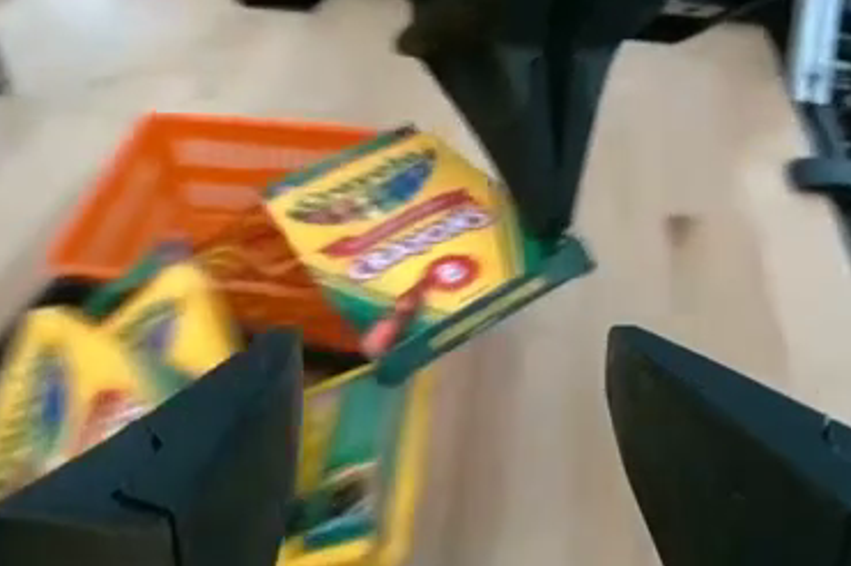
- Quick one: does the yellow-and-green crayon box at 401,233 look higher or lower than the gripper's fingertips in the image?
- higher
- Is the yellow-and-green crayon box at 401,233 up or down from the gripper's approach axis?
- down
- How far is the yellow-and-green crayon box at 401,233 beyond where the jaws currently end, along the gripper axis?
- 127 mm
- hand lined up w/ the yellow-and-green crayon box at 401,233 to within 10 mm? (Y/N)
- N
